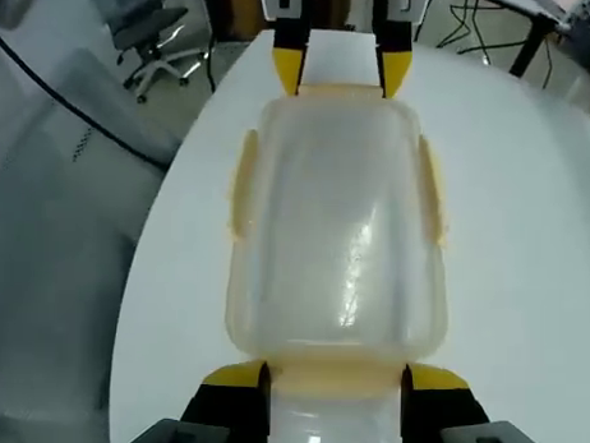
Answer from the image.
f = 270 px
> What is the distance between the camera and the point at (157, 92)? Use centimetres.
Somewhere near 162.1 centimetres.
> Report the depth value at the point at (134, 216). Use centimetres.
It's roughly 26.0 centimetres from the lens.
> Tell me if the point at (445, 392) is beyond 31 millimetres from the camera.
yep
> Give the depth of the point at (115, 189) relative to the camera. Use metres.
Roughly 0.240 metres from the viewpoint.
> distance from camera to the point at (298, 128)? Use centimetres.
Roughly 22.1 centimetres.
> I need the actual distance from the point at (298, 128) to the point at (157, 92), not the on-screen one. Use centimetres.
It's about 193.3 centimetres.
